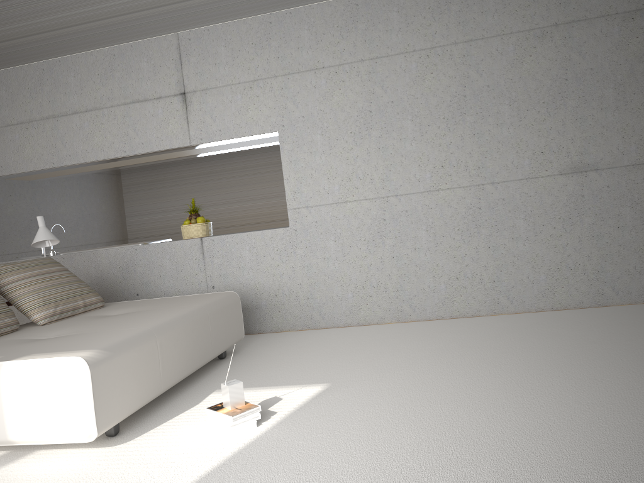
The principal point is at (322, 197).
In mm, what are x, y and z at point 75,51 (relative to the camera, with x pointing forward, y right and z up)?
(5915, -2619, 1551)

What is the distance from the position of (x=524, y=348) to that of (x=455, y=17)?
299 cm

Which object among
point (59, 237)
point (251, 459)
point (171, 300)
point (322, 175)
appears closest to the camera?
point (251, 459)

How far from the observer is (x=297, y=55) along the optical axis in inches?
215

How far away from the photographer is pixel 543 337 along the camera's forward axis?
4.07 metres

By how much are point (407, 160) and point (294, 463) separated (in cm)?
326

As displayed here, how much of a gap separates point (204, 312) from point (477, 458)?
96.3 inches

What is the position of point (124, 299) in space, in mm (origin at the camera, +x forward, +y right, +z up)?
(5851, -2075, -1080)

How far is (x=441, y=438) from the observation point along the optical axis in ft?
8.39

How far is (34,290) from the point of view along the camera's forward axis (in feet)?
14.2

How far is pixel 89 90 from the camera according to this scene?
596 cm

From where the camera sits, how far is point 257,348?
4.86 meters

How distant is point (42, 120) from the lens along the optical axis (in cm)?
609

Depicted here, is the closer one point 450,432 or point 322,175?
point 450,432

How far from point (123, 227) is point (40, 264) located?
5.80m

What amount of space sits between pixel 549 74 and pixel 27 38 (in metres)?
4.92

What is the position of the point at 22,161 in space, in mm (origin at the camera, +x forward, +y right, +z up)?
(6135, -3300, 387)

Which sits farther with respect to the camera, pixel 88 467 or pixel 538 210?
pixel 538 210

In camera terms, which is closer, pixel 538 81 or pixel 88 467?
pixel 88 467

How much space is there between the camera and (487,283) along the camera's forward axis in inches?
199

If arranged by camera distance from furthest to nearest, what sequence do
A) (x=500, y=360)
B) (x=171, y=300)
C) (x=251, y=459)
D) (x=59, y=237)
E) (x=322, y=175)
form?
(x=59, y=237)
(x=322, y=175)
(x=171, y=300)
(x=500, y=360)
(x=251, y=459)

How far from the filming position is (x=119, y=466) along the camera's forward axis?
268 centimetres

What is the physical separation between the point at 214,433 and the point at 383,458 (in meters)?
1.02
